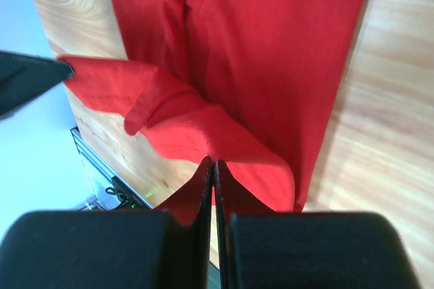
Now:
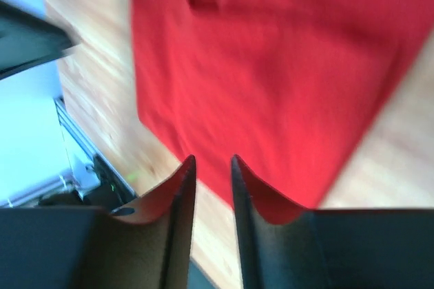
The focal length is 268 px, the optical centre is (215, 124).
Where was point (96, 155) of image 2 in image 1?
[114, 177]
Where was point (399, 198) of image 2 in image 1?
[394, 176]
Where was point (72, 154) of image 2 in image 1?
[94, 180]
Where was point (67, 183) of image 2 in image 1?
[93, 208]
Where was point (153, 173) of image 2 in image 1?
[167, 186]
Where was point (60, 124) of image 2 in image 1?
[79, 152]
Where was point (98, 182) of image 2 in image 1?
[119, 204]
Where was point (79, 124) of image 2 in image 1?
[95, 149]
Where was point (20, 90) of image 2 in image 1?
[38, 125]
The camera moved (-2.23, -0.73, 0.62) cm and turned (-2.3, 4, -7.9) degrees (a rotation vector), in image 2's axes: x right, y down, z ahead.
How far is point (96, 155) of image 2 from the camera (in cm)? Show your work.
In image 1: (114, 177)
Lens distortion: small
Corrected for the turn = (114, 177) rotated by (2.3, -4, 7.9) degrees = (87, 151)
Parallax in x = 87 - 96 = -9 px, too small to triangulate
Estimated depth ≈ 59.4 cm
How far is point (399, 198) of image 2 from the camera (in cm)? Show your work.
In image 1: (394, 176)
Lens distortion: small
Corrected for the turn = (394, 176) rotated by (2.3, -4, 7.9) degrees = (359, 185)
Parallax in x = 359 - 399 = -40 px
Pixels from centre = 359 - 215 = 144 px
Depth = (focal length × move right - pixels from centre × move ahead) / parallax = (268 × (-2.23) - 144 × 0.62) / (-40) = (-597.64 - 89.28) / (-40) = -686.92 / (-40) = 17.2 cm
